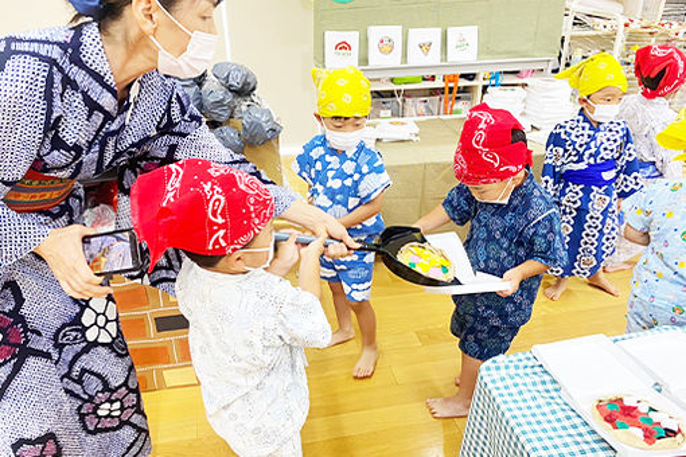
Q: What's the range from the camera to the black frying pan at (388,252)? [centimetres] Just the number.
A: 143.8
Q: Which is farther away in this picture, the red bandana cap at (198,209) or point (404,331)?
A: point (404,331)
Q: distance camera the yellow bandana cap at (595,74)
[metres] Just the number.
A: 1.965
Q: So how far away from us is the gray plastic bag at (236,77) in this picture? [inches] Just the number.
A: 77.4
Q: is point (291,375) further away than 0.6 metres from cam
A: Yes
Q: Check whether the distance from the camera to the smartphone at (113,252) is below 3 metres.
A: Yes
